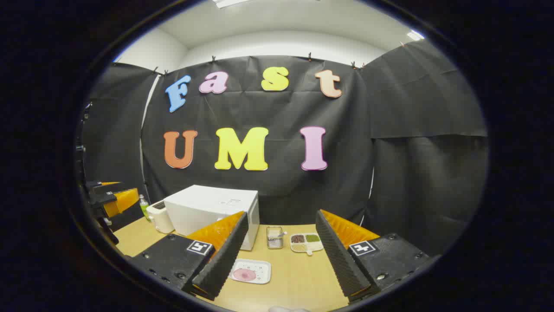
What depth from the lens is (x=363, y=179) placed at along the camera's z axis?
0.854 metres

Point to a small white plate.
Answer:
[251,271]

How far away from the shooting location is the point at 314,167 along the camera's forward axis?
870mm

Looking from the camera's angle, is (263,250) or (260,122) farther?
(260,122)

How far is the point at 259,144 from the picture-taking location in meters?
0.879

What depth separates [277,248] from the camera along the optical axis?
1.701ft

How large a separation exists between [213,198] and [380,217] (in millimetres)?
1044

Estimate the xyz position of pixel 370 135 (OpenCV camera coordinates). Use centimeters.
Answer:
(67.7, -20.0, 83.5)

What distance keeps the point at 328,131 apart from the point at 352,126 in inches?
7.91

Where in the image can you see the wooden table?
(298, 277)

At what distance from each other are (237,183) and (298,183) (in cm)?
39.6

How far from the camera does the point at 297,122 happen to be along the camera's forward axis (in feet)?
2.851

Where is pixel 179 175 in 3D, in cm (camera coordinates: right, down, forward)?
(-73.4, 13.7, 84.6)

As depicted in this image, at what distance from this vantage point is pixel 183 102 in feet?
2.619

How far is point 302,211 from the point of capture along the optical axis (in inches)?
34.92

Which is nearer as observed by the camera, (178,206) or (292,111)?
(178,206)

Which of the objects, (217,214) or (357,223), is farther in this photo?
(357,223)

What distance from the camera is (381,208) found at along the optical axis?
2.278ft

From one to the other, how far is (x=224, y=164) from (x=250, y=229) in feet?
1.695
